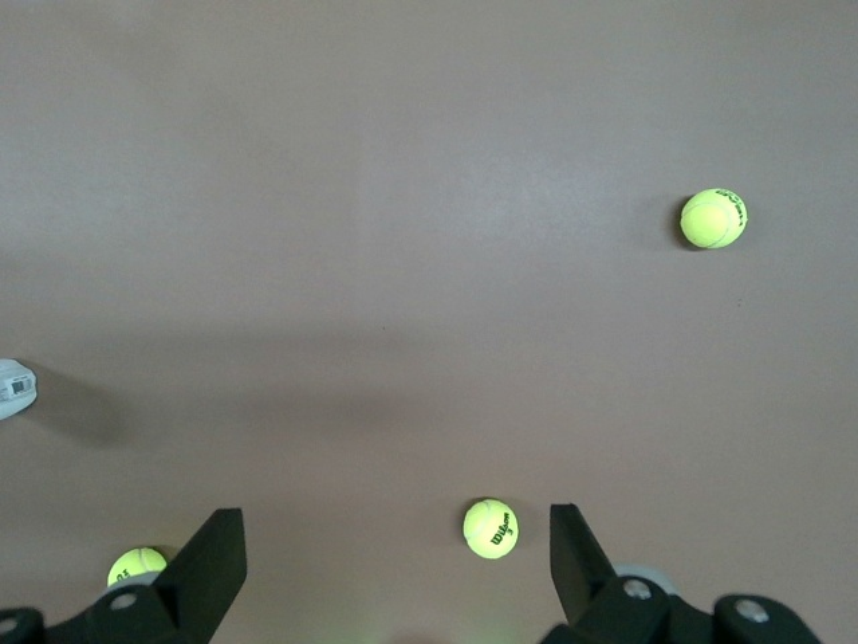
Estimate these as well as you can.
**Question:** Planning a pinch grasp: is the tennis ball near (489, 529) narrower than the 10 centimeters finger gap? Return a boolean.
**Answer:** true

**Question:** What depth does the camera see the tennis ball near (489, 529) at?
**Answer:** approximately 62.1 centimeters

